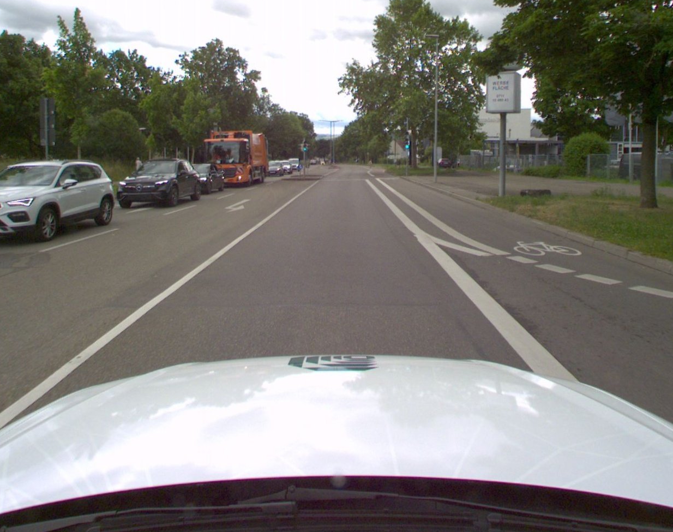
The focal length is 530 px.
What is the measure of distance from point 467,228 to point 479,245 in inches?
81.1

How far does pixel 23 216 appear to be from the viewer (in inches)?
384

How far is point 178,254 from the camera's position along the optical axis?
335 inches

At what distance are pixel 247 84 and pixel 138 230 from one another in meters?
55.9

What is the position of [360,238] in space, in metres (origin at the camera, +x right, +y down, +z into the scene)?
(0.42, -0.54, 9.96)

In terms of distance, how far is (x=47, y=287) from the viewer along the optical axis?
650cm

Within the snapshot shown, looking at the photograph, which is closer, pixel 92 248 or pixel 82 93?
pixel 92 248

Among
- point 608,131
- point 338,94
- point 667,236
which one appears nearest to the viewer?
point 667,236

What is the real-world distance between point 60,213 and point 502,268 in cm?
872

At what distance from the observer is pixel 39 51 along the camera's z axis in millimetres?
35140

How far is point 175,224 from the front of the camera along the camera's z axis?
1253 centimetres

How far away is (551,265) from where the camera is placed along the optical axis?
24.5ft

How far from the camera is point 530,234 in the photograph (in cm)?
1007

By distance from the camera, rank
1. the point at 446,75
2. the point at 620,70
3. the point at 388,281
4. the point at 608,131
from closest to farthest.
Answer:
the point at 388,281, the point at 620,70, the point at 608,131, the point at 446,75

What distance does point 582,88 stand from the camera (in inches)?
430

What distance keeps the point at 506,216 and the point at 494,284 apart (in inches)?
288

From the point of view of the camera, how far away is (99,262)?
8.05 metres

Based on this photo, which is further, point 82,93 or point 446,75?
point 446,75

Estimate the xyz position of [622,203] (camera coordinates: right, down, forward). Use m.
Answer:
(7.10, -1.57, 13.36)

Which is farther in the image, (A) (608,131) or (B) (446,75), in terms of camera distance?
(B) (446,75)

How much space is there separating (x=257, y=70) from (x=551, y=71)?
61023mm

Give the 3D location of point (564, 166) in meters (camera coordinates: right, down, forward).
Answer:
(15.82, -6.89, 36.62)

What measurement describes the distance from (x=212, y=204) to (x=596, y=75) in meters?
12.6
